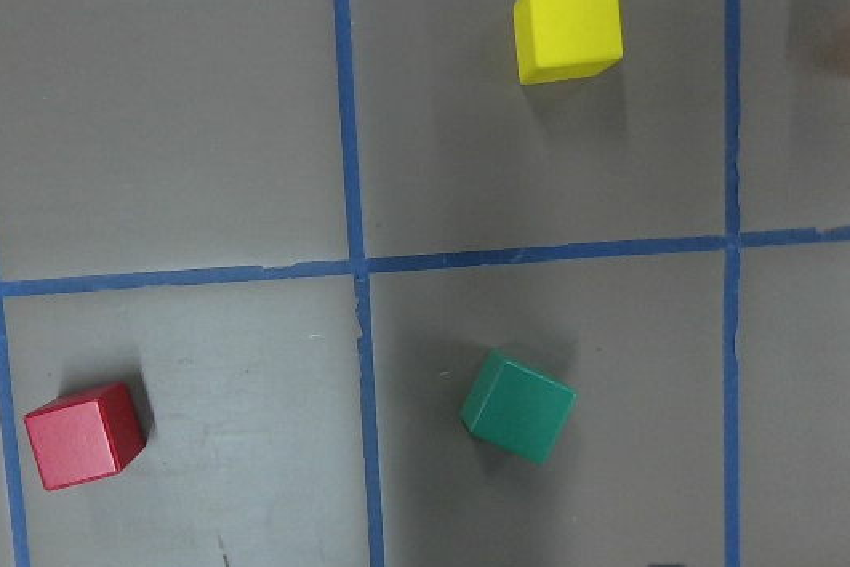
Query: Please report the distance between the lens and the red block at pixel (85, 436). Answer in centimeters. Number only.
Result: 44.3
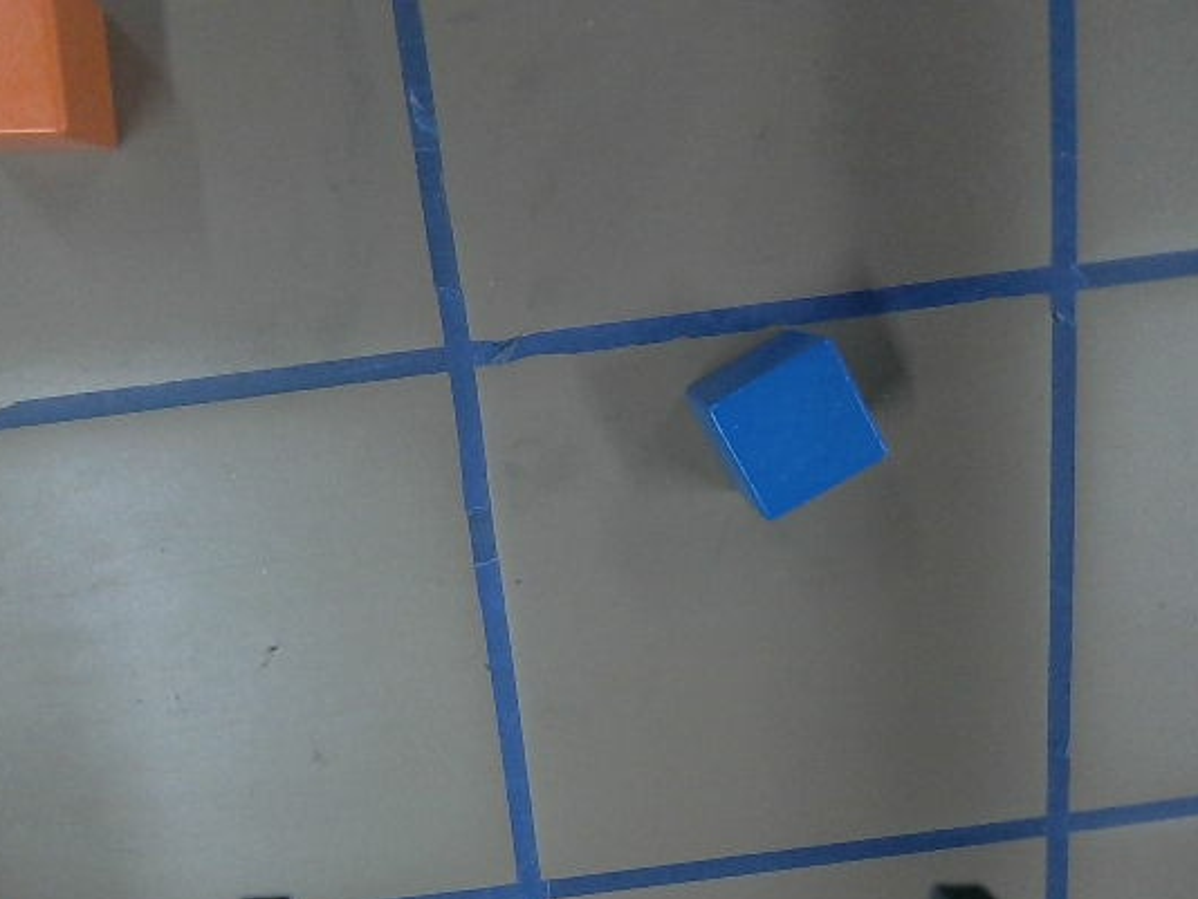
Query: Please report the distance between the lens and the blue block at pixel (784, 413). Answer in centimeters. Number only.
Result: 36.4
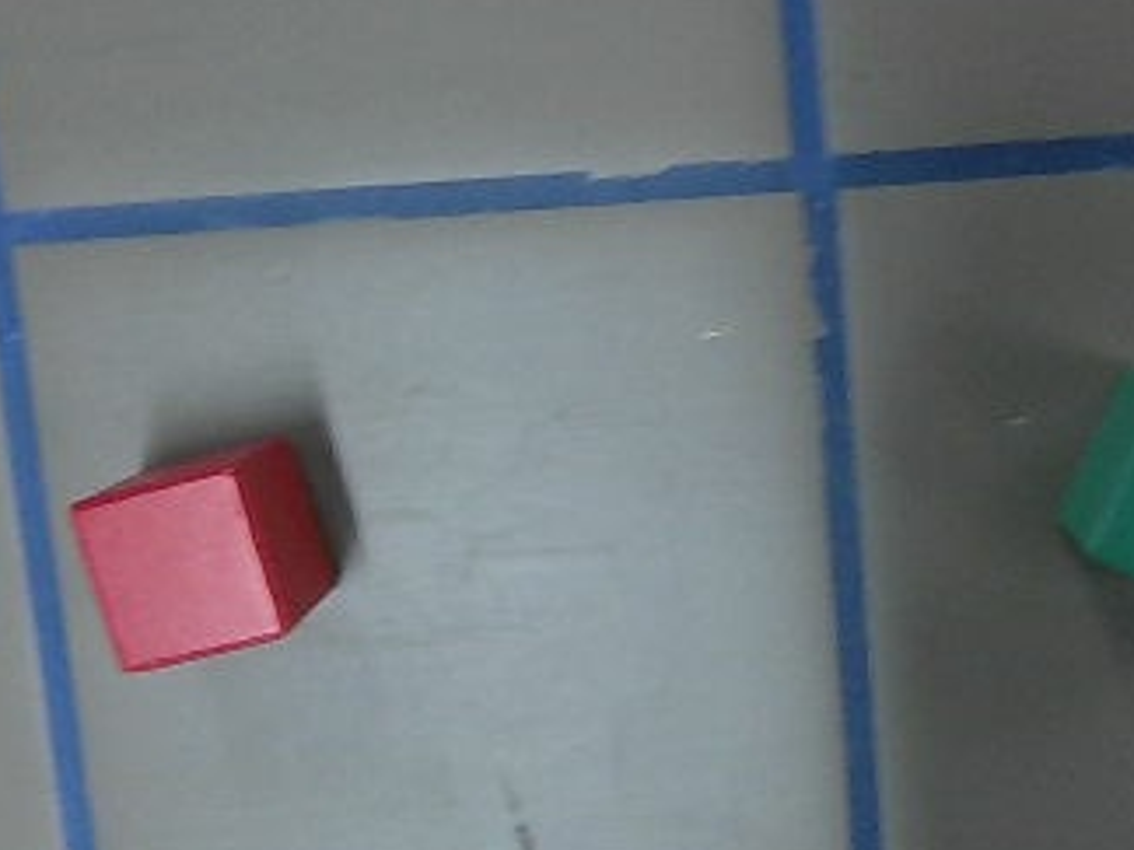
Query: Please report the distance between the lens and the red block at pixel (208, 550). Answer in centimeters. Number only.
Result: 42.9
